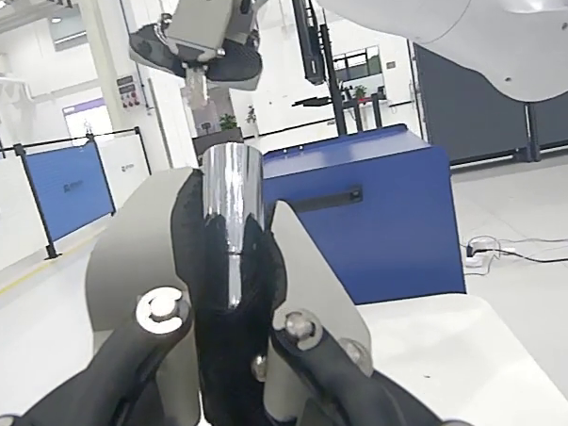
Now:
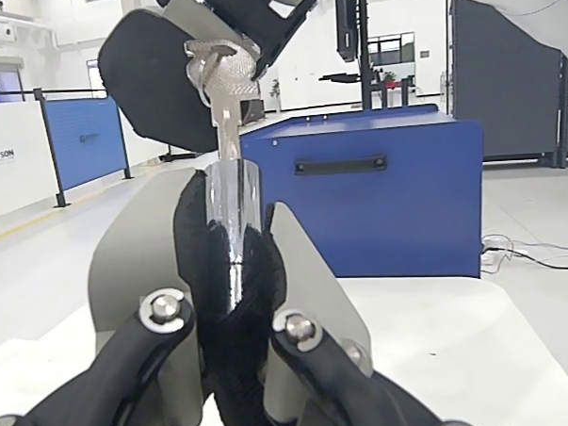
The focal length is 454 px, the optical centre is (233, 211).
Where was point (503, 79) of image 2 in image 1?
[468, 83]
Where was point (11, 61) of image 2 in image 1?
out of view
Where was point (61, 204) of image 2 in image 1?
[52, 256]
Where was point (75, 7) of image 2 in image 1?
[46, 58]
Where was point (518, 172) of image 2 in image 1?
[495, 170]
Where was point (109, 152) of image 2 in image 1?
[95, 196]
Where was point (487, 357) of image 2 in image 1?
[476, 373]
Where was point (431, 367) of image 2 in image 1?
[426, 389]
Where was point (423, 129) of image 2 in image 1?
[393, 158]
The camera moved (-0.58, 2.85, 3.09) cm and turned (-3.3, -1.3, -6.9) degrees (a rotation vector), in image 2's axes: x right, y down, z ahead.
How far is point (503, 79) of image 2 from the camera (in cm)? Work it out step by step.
Same point in image 1: (468, 83)
Lens distortion: too large to triangulate
Depth by eye ~ 353.4 cm
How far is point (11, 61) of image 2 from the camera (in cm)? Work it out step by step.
Same point in image 1: out of view, so can't triangulate
Depth by eye ~ 635.5 cm
